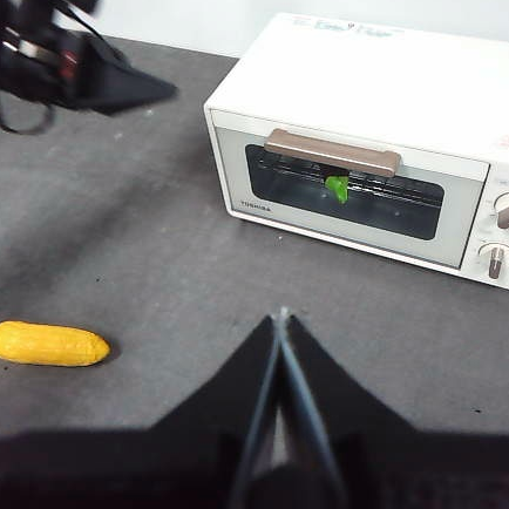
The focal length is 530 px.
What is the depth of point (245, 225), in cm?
70.7
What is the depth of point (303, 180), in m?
0.65
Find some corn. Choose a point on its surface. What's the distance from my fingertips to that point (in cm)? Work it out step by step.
Where the fingertips would meet: pixel (282, 328), depth ≈ 13.4 cm
Corn: pixel (17, 341), depth ≈ 56.4 cm
Forward = object depth − fingertip depth = 56.4 − 13.4 = 43.0 cm
Right of the fingertips ≈ -28.2 cm
Down from the fingertips ≈ 9.7 cm
Total distance = √(forward² + right² + down²) = √(43.0² + (-28.2)² + 9.7²) = 52.3 cm
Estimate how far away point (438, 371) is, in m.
0.55
